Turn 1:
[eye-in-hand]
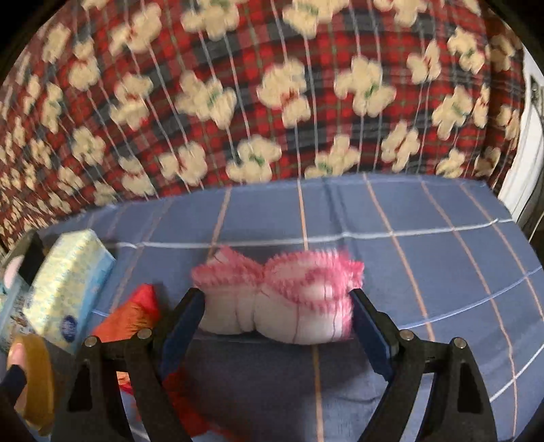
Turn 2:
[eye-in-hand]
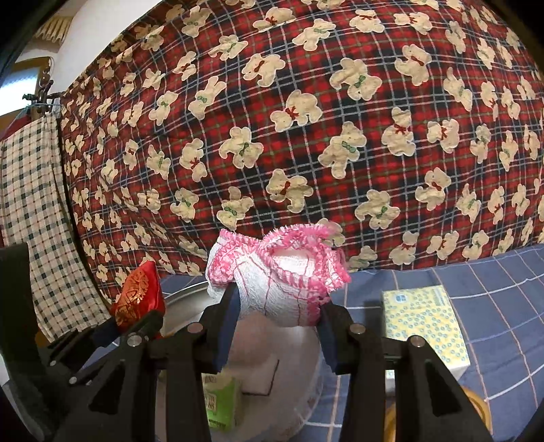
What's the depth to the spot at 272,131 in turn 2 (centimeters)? 28.5
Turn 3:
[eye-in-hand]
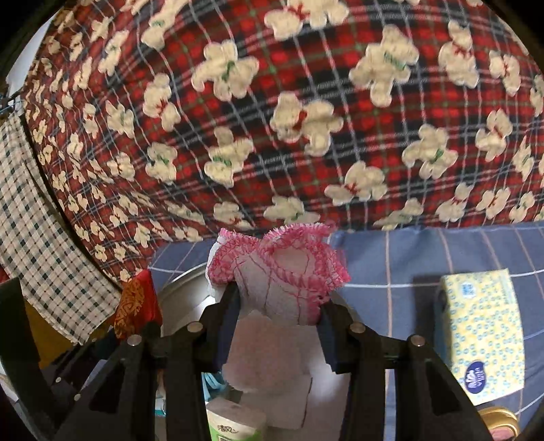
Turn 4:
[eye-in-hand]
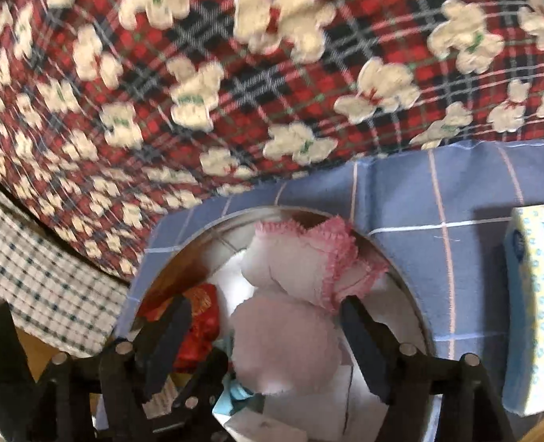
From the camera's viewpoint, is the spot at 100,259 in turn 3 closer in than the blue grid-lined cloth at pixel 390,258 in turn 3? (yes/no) no
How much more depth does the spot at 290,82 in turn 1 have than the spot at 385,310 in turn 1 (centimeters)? 5.7
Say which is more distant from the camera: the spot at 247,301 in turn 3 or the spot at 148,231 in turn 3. spot at 148,231 in turn 3
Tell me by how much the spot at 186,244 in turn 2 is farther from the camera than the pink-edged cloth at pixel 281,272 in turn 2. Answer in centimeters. 34.3
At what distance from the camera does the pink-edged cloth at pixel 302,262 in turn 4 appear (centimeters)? 14.5
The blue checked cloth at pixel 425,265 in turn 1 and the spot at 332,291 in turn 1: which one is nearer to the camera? spot at 332,291 in turn 1
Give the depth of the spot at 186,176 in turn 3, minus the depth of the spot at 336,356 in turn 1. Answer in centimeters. 15.6
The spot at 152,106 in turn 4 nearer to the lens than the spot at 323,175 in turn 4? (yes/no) yes
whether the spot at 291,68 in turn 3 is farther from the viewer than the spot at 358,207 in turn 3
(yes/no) no
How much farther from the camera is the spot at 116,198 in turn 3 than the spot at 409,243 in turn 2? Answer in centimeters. 8.5
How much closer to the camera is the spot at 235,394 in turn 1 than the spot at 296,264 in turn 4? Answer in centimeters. 4.7
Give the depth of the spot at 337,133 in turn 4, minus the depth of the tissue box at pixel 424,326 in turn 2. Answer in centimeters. 6.1
